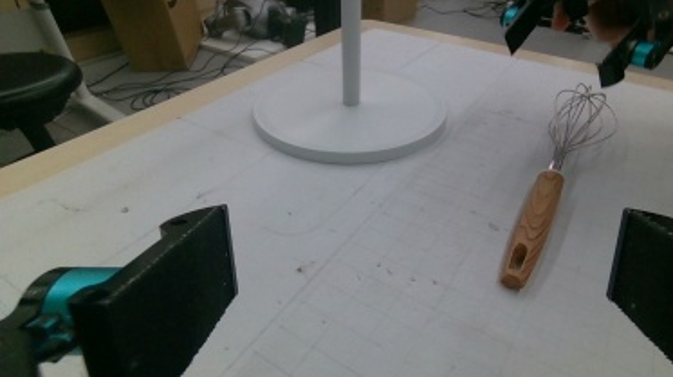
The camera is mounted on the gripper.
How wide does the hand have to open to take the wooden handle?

2.2 centimeters

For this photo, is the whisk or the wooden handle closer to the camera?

the wooden handle

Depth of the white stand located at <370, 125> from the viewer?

39.5 centimeters

